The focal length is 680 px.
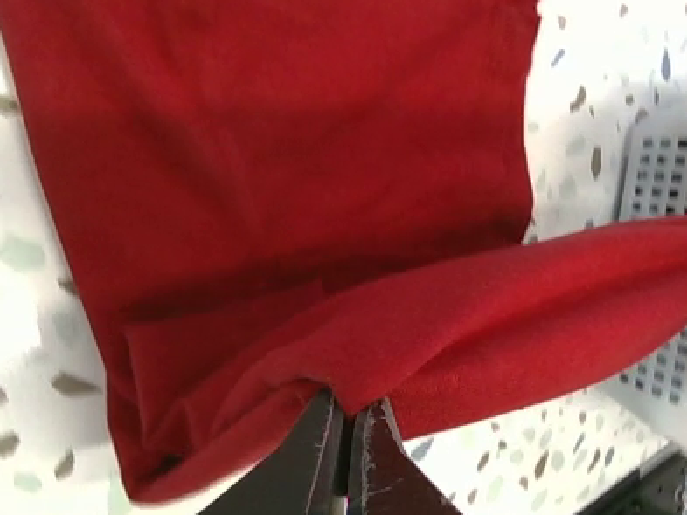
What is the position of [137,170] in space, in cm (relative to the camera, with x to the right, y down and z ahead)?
(-7.3, -3.1, 24.9)

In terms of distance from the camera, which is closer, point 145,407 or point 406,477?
point 406,477

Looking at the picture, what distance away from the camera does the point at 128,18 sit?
237mm

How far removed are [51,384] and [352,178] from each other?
5.80 inches

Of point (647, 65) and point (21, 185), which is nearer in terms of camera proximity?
point (21, 185)

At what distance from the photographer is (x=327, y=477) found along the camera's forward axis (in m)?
0.095

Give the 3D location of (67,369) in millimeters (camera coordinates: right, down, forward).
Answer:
(-100, 41, 252)

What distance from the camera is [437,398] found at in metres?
0.163

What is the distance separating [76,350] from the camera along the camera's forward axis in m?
0.252

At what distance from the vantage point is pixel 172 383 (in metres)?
0.254

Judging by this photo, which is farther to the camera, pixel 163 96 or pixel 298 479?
pixel 163 96

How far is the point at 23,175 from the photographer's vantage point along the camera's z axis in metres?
0.233

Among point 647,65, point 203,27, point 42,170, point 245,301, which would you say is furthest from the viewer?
point 647,65

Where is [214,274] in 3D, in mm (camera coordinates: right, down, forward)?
(-50, 7, 270)

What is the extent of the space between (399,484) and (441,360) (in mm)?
77

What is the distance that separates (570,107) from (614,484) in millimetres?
314

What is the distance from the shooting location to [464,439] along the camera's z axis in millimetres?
402

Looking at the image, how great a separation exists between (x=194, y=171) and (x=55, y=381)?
0.091 metres

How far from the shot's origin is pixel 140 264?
0.832 feet

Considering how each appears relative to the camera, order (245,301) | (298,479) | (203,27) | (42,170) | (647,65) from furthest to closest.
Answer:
1. (647,65)
2. (245,301)
3. (203,27)
4. (42,170)
5. (298,479)

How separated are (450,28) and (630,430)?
0.373 meters

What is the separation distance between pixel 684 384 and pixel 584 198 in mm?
133

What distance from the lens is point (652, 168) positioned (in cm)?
42.9
